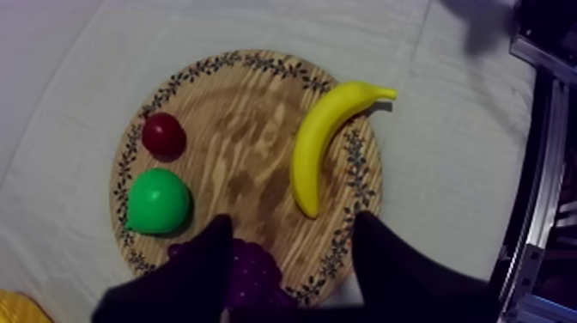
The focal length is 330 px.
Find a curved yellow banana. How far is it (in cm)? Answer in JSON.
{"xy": [320, 146], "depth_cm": 33.0}
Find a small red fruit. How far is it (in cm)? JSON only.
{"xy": [163, 134], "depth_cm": 36.3}
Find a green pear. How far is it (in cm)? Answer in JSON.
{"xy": [157, 199], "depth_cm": 32.6}
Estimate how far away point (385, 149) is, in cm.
34.8
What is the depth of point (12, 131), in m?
0.47
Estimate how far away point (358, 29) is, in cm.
40.2
